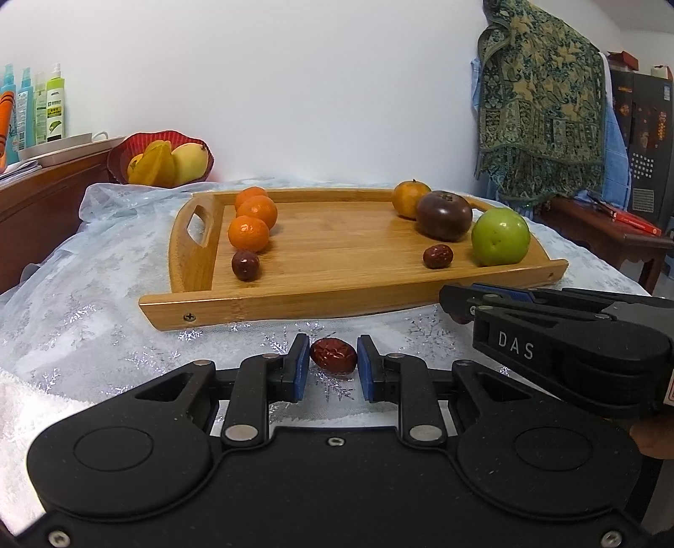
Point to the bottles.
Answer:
[37, 106]

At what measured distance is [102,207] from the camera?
14.35 inches

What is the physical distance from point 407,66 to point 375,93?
0.120 metres

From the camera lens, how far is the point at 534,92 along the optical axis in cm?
63.9

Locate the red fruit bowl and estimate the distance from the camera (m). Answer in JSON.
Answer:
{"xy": [159, 158], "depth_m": 0.439}

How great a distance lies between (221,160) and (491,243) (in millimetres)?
636

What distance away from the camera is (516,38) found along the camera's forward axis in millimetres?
594

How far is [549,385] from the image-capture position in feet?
0.276

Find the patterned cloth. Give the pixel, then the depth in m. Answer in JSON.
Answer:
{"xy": [539, 97], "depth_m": 0.658}

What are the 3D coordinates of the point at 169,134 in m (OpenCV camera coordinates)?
(-0.369, -0.292, 0.586)

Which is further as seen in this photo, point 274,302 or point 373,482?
point 274,302

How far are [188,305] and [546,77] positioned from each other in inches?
40.78

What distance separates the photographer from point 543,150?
713 millimetres

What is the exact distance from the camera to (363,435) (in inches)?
2.40

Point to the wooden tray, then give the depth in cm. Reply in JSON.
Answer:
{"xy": [337, 253], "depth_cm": 28.7}

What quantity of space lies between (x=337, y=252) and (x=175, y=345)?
0.164 meters

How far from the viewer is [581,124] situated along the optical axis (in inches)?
27.45

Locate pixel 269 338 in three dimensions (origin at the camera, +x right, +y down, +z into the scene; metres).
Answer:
(-0.040, 0.044, 0.185)

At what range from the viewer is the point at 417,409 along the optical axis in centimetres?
7.0

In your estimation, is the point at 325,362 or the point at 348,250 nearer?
the point at 325,362

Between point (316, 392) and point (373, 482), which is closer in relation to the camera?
point (373, 482)
